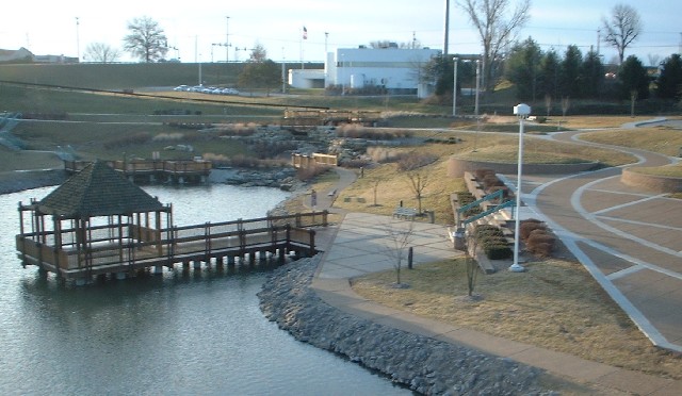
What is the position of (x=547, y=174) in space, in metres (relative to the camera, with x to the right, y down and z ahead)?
(10.62, -1.24, 41.56)

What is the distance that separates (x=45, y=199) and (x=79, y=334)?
799 cm

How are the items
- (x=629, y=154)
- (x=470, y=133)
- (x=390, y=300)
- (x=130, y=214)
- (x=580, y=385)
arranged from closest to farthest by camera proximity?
(x=580, y=385) < (x=390, y=300) < (x=130, y=214) < (x=629, y=154) < (x=470, y=133)

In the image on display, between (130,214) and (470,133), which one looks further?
(470,133)

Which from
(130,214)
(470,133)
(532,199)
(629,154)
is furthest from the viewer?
(470,133)

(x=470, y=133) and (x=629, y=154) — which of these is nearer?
(x=629, y=154)

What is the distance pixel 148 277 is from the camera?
2822 centimetres

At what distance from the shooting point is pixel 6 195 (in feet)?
159

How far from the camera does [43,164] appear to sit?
188 feet

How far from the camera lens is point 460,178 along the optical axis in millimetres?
41812

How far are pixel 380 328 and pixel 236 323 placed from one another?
4.81 m

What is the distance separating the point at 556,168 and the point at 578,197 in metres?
7.25

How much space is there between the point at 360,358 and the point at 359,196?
2270 cm

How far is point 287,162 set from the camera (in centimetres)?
5969

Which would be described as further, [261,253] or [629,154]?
[629,154]

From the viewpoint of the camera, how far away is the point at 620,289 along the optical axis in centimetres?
2169

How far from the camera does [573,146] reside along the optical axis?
49.4 metres

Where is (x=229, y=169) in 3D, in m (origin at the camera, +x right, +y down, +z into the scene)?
(-8.13, -2.06, 58.88)

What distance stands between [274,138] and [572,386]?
50563 mm

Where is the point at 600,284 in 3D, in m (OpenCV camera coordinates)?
(7.09, 2.37, 22.03)

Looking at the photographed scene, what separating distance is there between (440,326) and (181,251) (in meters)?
12.1

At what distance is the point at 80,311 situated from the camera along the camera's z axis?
24.4 metres

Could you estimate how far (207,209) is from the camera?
141 ft
